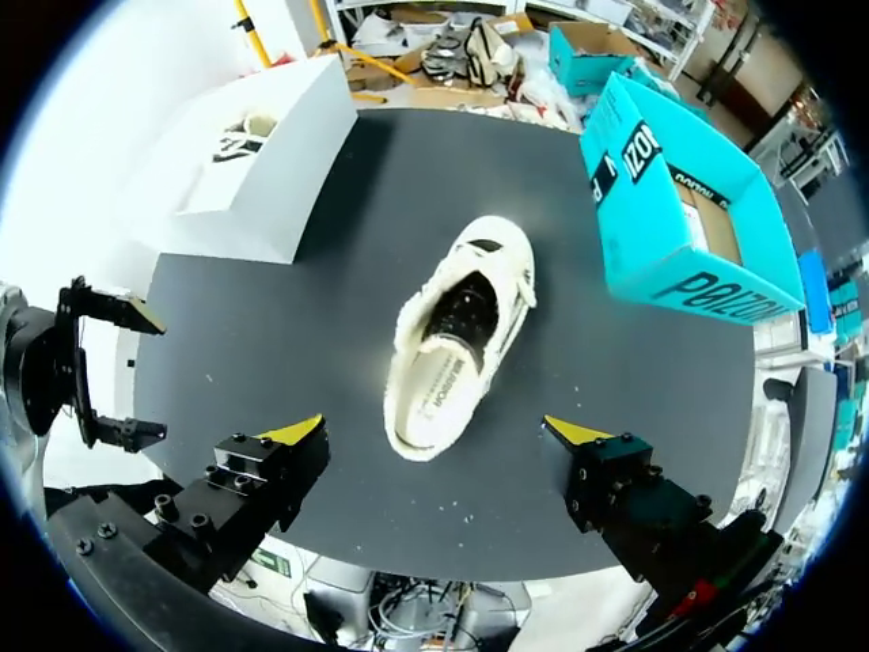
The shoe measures 8.2 cm across.
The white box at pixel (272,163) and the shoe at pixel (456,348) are 27.5 cm apart.
